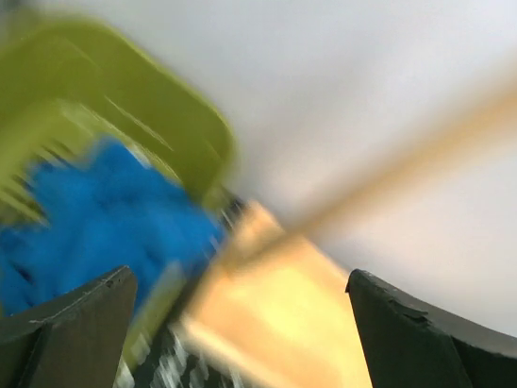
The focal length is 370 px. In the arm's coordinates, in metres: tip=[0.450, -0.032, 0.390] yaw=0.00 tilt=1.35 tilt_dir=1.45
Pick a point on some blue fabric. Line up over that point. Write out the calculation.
Blue fabric: pixel (113, 211)
Going straight down, the gripper lands at: (93, 362)
Gap right in the picture ≈ -0.021 m, after correcting for the viewing angle (in raw pixels, the point is right of the landing spot)
Gap up in the picture ≈ 0.157 m
Picture right, in the arm's axes = (cos(yaw), sin(yaw)) = (cos(0.00), sin(0.00)) = (1.000, 0.000)
Picture up, in the arm's axes = (-sin(yaw), cos(yaw)) = (0.000, 1.000)
Move = gap right · picture right + gap up · picture up = -0.021 · (1.000, 0.000) + 0.157 · (0.000, 1.000) = (-0.021, 0.157) m
Target = tip + move = (0.450, -0.032) + (-0.021, 0.157) = (0.429, 0.125) m
Distance to move = √((-0.021)² + 0.157²) = 0.158 m
Lined up before the move (within 0.02 m)? 0.158 ≥ 0.02, so no
